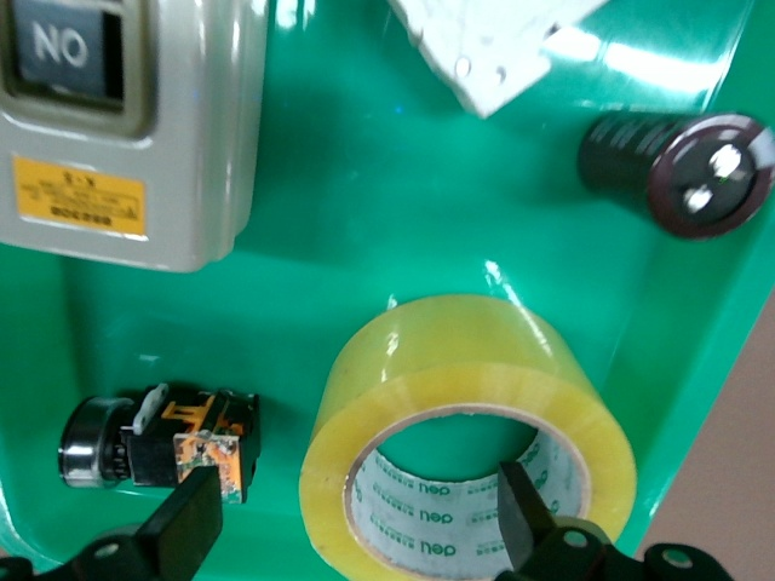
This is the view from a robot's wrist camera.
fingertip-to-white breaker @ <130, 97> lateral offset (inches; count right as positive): -2
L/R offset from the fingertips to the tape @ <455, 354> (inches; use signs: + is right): 1
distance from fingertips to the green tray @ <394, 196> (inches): 4
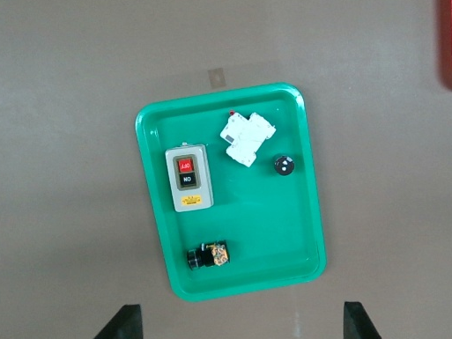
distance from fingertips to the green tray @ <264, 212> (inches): 17
